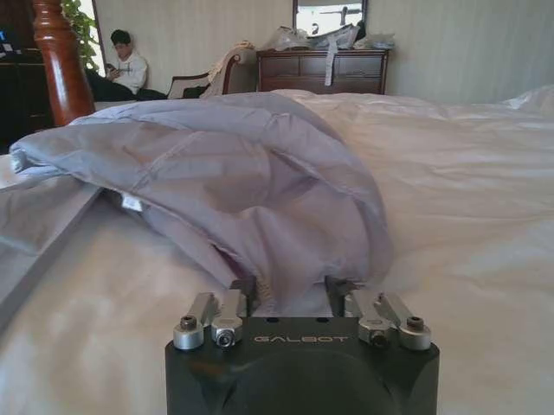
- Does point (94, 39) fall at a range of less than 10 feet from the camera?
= no
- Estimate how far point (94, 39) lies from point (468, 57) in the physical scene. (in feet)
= 14.6
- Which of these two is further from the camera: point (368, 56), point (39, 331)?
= point (368, 56)
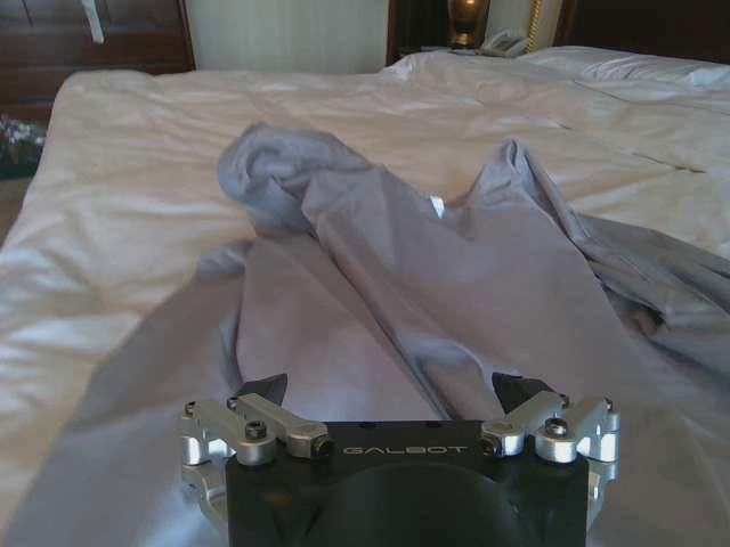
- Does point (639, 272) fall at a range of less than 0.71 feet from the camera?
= no
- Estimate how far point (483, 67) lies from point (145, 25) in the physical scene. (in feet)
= 6.8
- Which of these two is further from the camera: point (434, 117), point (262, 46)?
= point (262, 46)
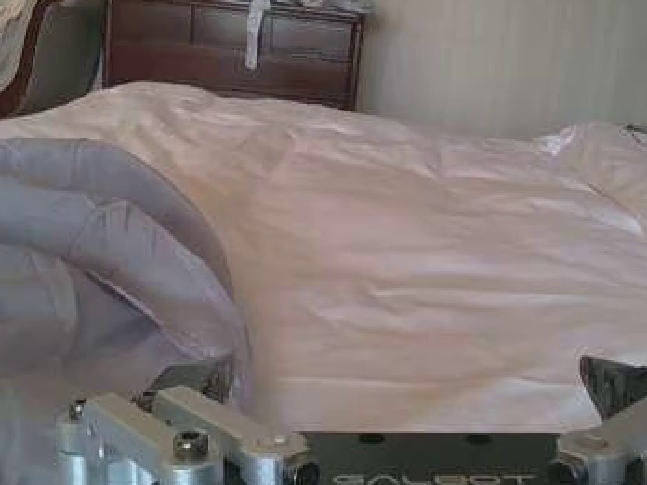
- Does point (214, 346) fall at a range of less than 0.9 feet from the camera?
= no
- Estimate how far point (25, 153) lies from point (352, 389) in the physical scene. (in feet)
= 1.2
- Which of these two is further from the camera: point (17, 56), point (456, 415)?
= point (17, 56)
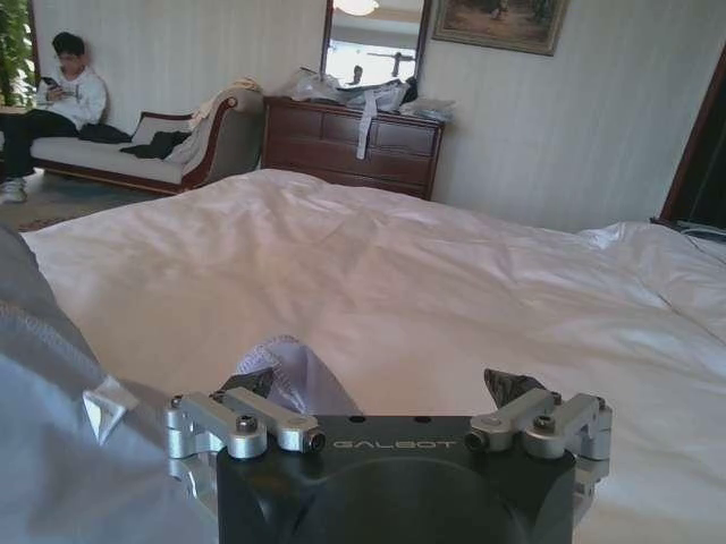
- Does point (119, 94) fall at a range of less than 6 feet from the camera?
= no
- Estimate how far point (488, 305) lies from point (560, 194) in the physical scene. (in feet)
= 9.5
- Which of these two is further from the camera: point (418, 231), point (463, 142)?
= point (463, 142)
